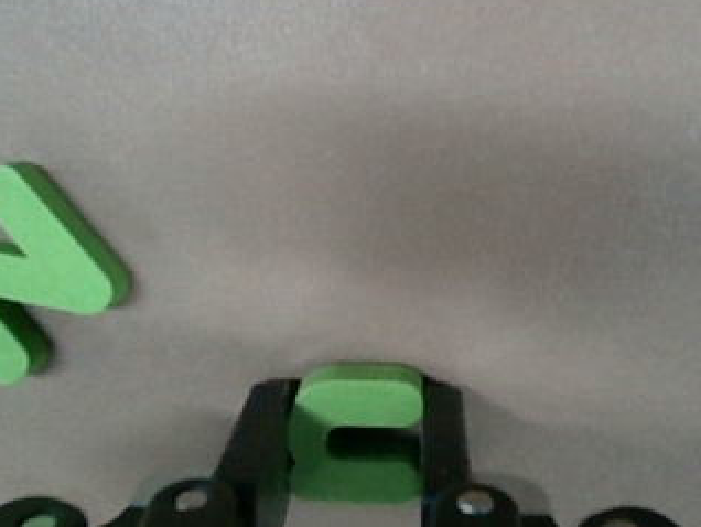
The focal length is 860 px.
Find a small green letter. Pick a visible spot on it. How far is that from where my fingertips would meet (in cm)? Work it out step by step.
Where the fingertips would meet: pixel (354, 462), depth ≈ 16.4 cm
Small green letter: pixel (353, 406), depth ≈ 14.9 cm
Forward = object depth − fingertip depth = 14.9 − 16.4 = -1.5 cm
Right of the fingertips ≈ 0.1 cm
Down from the fingertips ≈ -1.6 cm
Distance = √(forward² + right² + down²) = √((-1.5)² + 0.1² + (-1.6)²) = 2.2 cm
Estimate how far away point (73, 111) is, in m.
0.154
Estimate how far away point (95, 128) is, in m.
0.154
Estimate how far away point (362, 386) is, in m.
0.150
